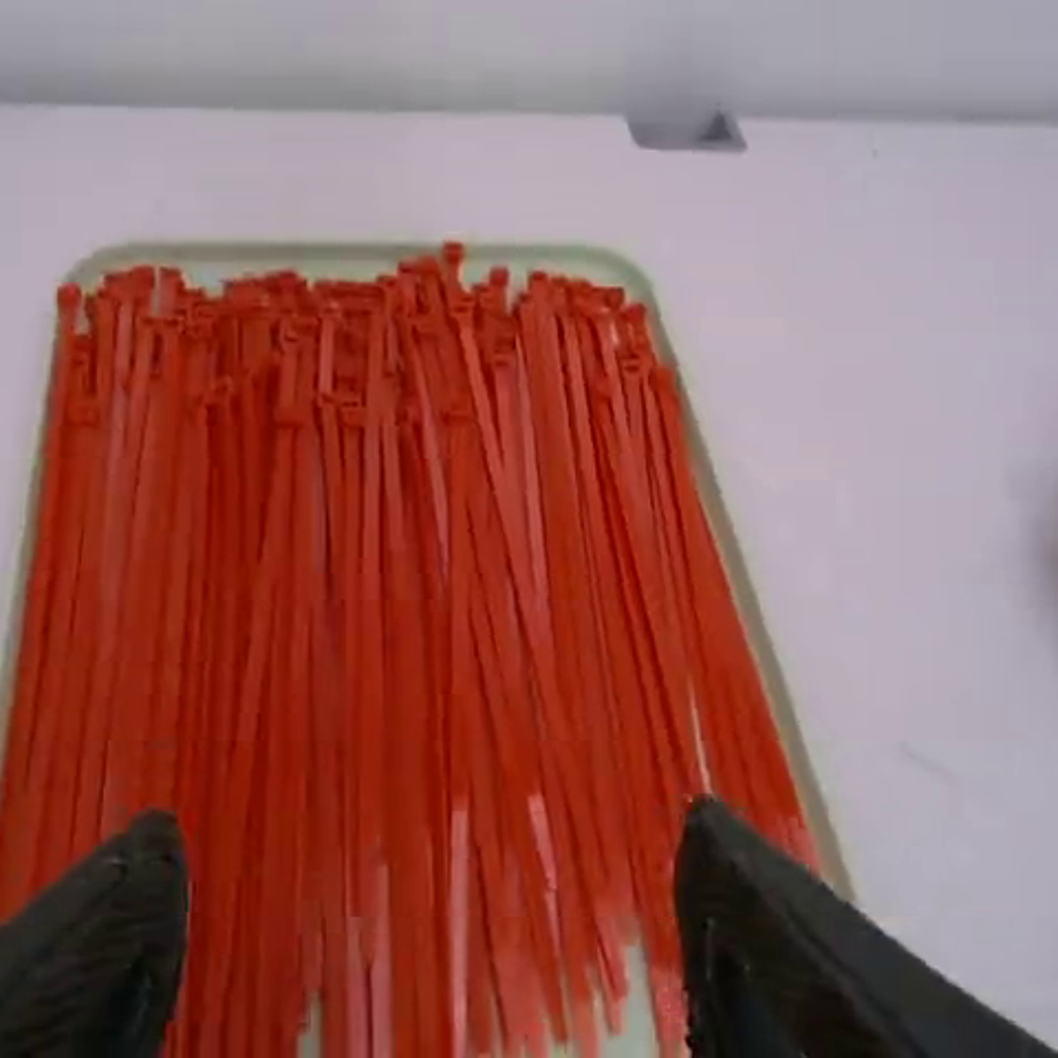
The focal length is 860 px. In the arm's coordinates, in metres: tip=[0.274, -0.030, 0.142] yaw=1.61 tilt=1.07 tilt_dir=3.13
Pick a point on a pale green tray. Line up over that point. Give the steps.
Pale green tray: pixel (710, 486)
Spot straight below the gripper: (380, 1021)
Error right in the picture ≈ 0.127 m
Error up in the picture ≈ 0.188 m
Picture right, in the arm's axes = (cos(yaw), sin(yaw)) = (cos(1.61), sin(1.61)) = (-0.039, 0.999)
Picture up, in the arm's axes = (-sin(yaw), cos(yaw)) = (-0.999, -0.039)
Move = error right · picture right + error up · picture up = 0.127 · (-0.039, 0.999) + 0.188 · (-0.999, -0.039) = (-0.193, 0.120) m
Goal = tip + move = (0.274, -0.030) + (-0.193, 0.120) = (0.081, 0.090) m
Length of the move = √((-0.193)² + 0.120²) = 0.227 m
Lined up before moving (within 0.02 m)? 0.227 ≥ 0.02, so no
